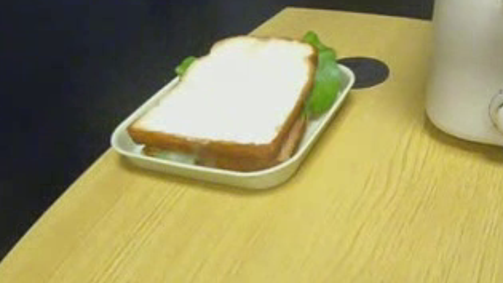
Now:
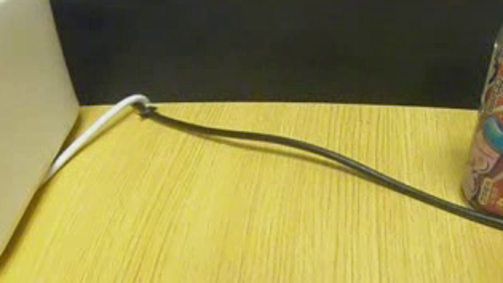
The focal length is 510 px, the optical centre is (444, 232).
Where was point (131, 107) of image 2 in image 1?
out of view
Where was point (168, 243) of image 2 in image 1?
out of view
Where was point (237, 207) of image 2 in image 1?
out of view
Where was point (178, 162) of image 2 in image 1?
out of view
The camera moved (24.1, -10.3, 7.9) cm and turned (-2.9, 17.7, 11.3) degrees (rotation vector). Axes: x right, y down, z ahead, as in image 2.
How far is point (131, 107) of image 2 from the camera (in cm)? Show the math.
Match in image 1: out of view, so can't triangulate
Depth ≈ 37.7 cm
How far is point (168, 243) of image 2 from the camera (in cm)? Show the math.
Match in image 1: out of view, so can't triangulate
Depth ≈ 28.6 cm
